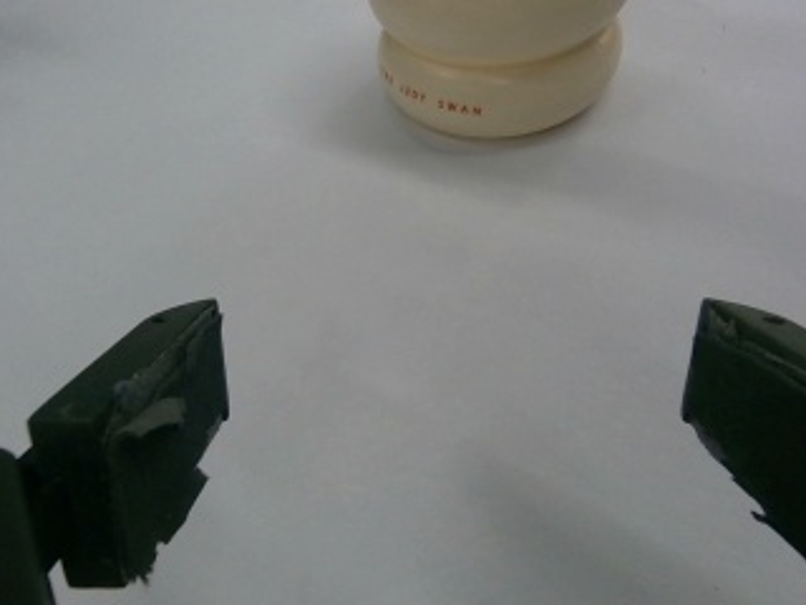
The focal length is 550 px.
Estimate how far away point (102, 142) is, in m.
0.27
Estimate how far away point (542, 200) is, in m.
0.20
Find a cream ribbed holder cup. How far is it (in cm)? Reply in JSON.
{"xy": [497, 66], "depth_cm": 19.9}
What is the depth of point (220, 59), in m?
0.30
